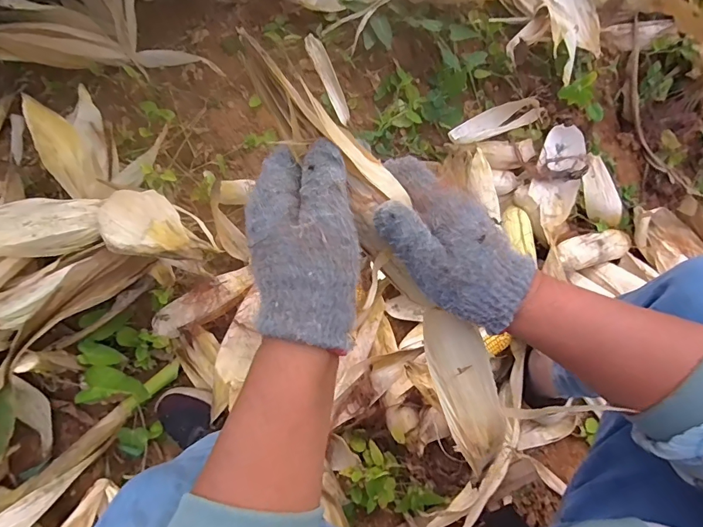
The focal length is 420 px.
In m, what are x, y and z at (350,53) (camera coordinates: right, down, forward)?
(0.000, -0.391, 0.780)

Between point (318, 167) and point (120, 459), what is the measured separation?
691 mm

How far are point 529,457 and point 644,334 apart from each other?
50.5 centimetres

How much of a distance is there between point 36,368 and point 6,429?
0.383 ft

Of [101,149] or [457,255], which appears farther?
[101,149]

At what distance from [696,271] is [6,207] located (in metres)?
0.79

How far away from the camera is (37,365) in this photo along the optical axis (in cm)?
57.0

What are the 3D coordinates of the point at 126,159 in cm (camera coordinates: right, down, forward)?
(-38.8, -18.0, 73.7)

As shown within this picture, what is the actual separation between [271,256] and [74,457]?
2.156ft

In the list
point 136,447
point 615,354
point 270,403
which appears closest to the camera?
point 270,403

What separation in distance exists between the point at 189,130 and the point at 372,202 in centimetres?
60.5

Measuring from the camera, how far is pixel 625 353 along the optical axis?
0.27 m

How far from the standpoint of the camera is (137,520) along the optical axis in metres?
0.28

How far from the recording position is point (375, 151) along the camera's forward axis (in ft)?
2.49

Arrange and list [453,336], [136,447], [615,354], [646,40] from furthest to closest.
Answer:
[646,40], [136,447], [453,336], [615,354]

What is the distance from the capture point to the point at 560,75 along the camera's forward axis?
0.76 m

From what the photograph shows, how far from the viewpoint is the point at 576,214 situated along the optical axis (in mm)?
805

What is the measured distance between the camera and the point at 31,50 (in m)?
0.74

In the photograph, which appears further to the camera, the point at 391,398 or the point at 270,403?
the point at 391,398

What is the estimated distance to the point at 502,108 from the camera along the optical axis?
0.79 m

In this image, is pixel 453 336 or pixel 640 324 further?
pixel 453 336

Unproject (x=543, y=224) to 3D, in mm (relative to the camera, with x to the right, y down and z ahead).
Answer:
(351, -71, 752)

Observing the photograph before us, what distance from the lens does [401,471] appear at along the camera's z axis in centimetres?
67.4
